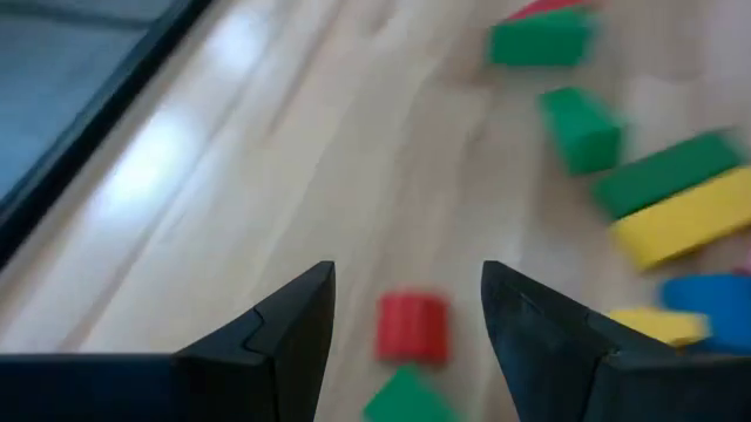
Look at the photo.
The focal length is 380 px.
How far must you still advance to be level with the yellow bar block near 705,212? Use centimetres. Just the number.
7.7

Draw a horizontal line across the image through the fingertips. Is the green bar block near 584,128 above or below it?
above

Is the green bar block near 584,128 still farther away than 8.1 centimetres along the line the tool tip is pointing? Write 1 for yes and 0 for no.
1

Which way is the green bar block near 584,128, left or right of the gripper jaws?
right

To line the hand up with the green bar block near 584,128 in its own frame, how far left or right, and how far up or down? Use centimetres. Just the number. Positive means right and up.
10.3, 2.9

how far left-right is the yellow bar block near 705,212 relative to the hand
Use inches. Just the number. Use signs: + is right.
5.9

